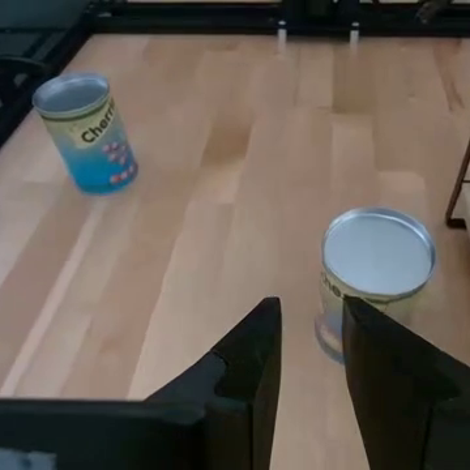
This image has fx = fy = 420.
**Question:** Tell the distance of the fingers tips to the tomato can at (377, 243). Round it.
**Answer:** 6 in

